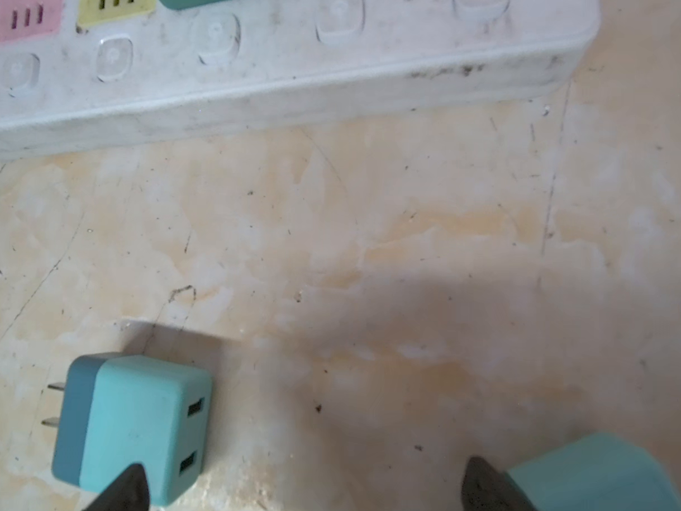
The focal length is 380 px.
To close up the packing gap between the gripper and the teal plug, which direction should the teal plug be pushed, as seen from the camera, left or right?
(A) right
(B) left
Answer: A
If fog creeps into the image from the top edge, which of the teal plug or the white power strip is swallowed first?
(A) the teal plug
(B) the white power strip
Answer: B
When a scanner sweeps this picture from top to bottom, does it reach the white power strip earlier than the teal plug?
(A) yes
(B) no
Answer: A
